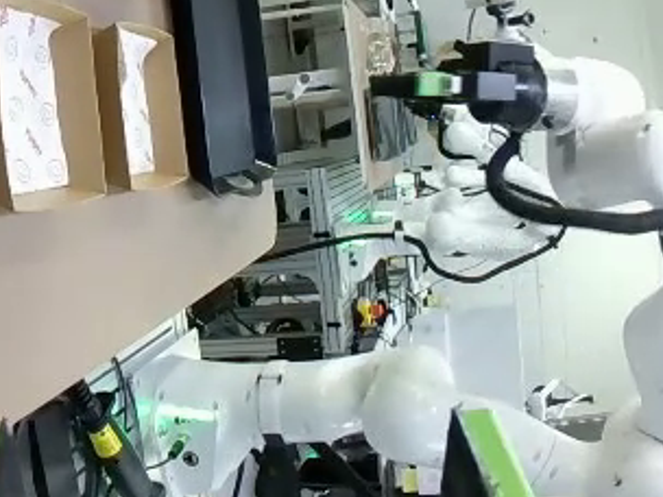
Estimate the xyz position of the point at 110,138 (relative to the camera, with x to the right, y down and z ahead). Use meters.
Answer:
(-0.188, -0.093, 0.652)

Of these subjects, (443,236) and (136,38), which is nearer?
(136,38)

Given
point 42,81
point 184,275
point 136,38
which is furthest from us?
point 184,275

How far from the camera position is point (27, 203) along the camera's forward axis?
0.51m

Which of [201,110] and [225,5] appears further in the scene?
[225,5]

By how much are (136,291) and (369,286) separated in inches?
81.75

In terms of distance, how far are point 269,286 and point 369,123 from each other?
0.67 metres

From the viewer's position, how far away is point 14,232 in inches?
20.10

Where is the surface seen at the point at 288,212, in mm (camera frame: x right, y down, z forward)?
(-132, -112, 2485)

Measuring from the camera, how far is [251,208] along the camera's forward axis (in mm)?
1050

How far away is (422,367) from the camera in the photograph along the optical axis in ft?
3.36

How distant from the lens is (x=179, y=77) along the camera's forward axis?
2.750 ft

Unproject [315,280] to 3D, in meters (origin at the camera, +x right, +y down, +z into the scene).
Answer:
(-0.050, 0.101, 2.504)

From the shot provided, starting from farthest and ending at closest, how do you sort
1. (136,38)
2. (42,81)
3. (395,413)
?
(395,413) → (136,38) → (42,81)

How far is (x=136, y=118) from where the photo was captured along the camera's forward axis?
715 millimetres

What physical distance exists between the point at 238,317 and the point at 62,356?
215.1 centimetres

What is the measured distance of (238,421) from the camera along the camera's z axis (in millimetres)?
1044

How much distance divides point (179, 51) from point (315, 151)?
6.020 ft

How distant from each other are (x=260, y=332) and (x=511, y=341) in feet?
2.74

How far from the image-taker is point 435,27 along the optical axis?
451.6 cm

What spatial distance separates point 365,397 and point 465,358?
1.58 m

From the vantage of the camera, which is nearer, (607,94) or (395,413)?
(607,94)

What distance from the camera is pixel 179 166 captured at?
0.81 meters
